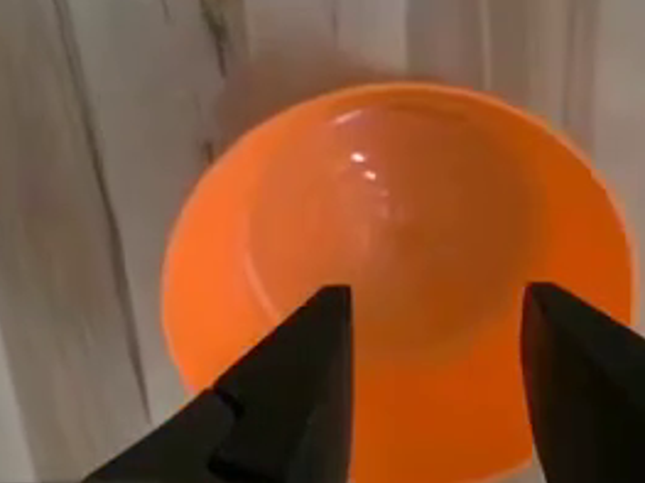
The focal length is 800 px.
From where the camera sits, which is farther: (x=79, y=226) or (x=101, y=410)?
(x=101, y=410)

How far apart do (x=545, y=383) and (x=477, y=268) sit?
15.4 cm

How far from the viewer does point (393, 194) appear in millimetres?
234

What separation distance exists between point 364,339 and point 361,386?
0.01 meters

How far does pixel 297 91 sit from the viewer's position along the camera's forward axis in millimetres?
225

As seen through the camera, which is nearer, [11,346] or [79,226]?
[79,226]

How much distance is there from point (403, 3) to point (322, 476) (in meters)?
0.16

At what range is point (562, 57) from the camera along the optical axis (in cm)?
21.6

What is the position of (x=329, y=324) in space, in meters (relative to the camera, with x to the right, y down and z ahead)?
(0.001, 0.009, 0.091)

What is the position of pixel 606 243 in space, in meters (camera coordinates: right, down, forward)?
(0.076, 0.001, 0.208)

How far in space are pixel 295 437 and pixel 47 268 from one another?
20.6cm

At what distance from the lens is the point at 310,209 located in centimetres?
23.8

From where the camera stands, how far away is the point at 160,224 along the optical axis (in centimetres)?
24.5

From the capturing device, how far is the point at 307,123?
8.53 inches

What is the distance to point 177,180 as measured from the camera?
9.38 inches

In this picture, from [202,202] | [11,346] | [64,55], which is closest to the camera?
[202,202]

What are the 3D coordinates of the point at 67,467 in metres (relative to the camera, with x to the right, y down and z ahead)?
(-0.088, 0.078, 0.287)

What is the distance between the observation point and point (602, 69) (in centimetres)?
21.7

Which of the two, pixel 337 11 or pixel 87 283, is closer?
pixel 337 11

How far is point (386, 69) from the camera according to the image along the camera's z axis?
22.0 cm

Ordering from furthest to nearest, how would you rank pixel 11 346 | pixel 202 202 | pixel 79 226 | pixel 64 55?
1. pixel 11 346
2. pixel 79 226
3. pixel 64 55
4. pixel 202 202

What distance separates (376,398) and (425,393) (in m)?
0.01
